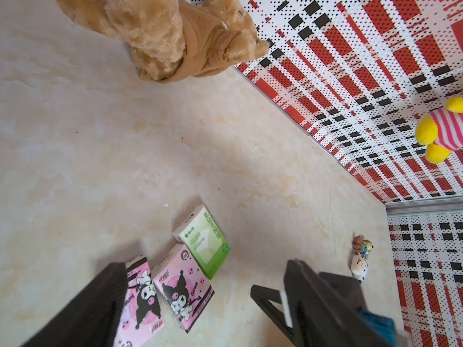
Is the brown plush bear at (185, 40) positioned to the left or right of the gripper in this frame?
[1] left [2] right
1
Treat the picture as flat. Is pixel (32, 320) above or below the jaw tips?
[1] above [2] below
2
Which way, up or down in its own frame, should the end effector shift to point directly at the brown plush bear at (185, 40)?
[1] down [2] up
2
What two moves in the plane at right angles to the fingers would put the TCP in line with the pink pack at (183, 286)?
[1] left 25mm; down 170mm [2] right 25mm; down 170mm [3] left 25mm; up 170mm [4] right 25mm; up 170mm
1
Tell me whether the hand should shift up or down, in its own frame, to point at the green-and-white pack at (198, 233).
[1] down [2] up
1
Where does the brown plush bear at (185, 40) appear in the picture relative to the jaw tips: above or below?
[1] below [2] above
2
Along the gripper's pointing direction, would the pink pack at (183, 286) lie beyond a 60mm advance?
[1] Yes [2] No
1
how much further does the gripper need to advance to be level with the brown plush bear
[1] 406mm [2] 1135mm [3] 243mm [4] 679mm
3
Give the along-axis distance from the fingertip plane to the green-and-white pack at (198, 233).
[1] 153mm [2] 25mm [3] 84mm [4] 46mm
1
